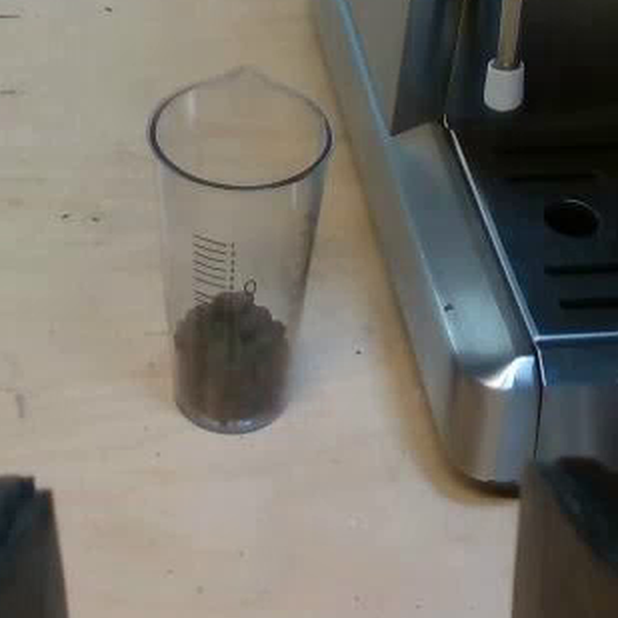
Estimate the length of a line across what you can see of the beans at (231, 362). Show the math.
Real size ≈ 3.7 cm
Endpoints: (175, 362), (289, 362)
Apparent size = 289 − 175 = 114 px
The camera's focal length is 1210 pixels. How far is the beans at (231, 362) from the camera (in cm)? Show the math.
Distance from the camera = focal length × real size / apparent size = 1210 × 3.7 / 114 = 39.3 cm
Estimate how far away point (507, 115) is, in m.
0.45
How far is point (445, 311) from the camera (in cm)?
38.7
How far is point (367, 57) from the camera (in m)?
0.48
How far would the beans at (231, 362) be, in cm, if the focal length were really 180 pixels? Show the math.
Distance from the camera = focal length × real size / apparent size = 180 × 3.7 / 114 = 5.8 cm
